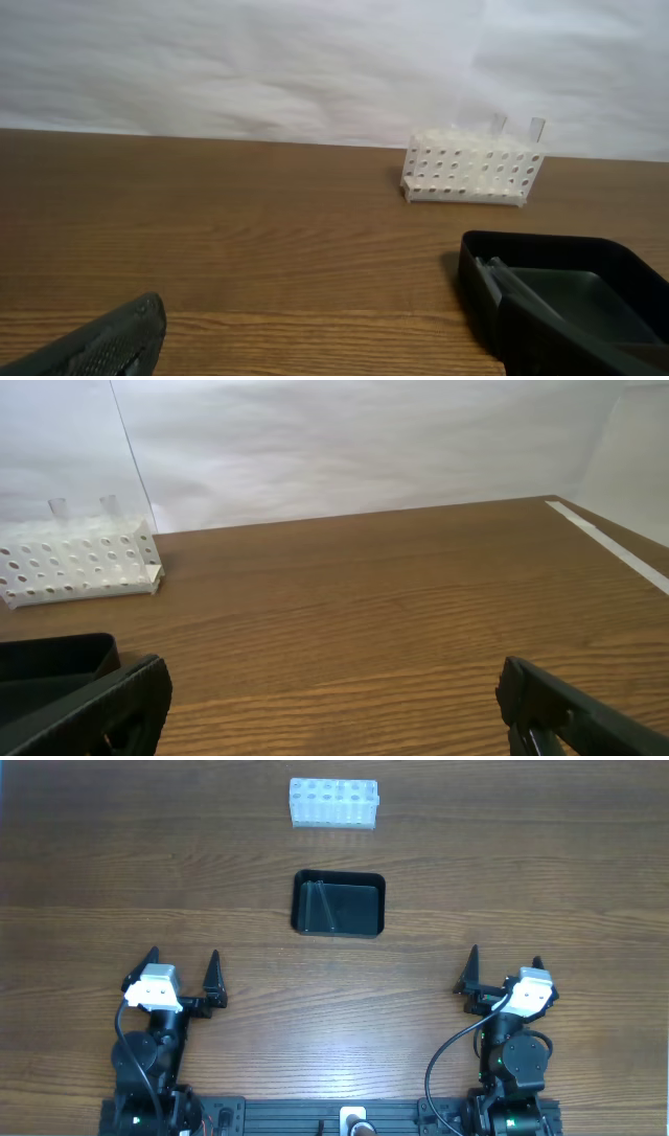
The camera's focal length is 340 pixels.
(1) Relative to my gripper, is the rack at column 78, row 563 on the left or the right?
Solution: left
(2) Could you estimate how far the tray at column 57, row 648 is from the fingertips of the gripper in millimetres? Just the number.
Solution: 336
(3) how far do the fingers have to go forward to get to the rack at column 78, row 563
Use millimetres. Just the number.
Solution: 293
